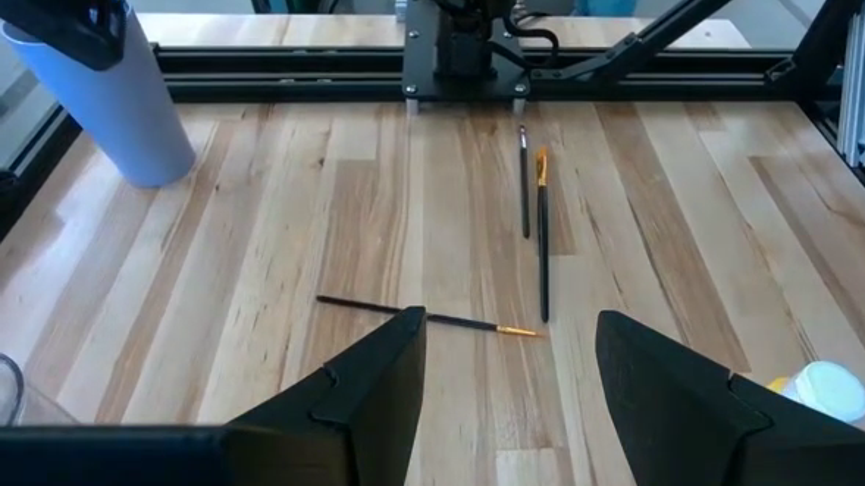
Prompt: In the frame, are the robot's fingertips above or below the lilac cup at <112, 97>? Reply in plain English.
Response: The robot's fingertips appear below the lilac cup at <112, 97> in the frame.

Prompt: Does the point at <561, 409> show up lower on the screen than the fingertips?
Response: Yes.

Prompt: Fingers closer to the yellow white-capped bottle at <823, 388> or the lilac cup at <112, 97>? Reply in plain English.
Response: The yellow white-capped bottle, it's closer.

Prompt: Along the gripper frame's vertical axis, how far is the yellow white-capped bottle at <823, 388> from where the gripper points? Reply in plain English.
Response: Go 6.8 cm down.

